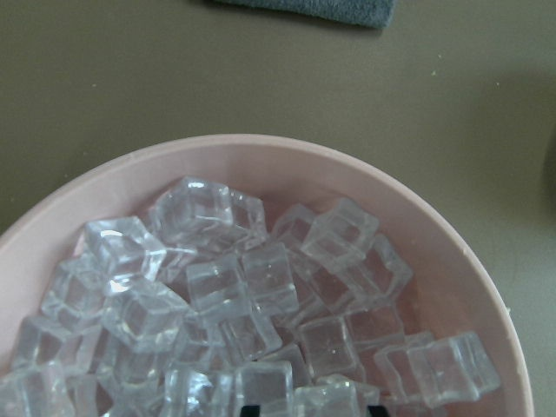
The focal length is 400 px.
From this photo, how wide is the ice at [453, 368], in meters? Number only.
0.029

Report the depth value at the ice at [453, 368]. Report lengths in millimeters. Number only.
152

